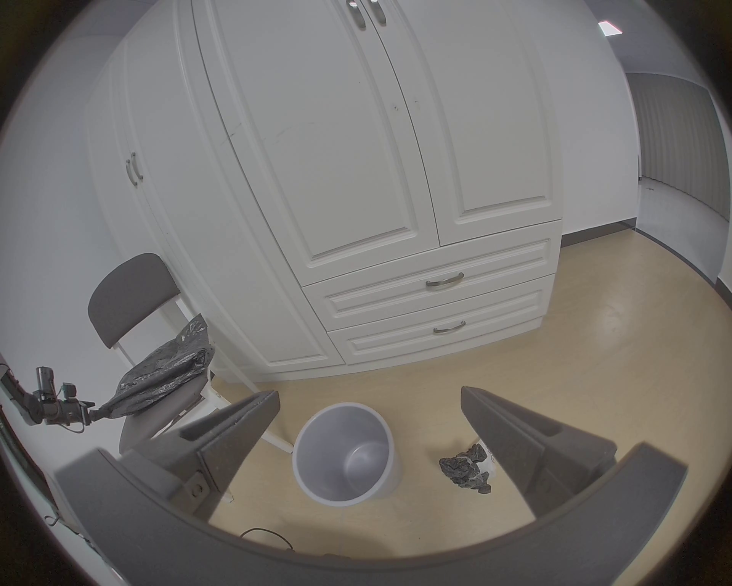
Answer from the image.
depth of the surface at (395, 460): 33 centimetres.
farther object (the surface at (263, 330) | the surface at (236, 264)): The surface at (263, 330).
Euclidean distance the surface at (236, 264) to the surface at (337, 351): 45 centimetres.
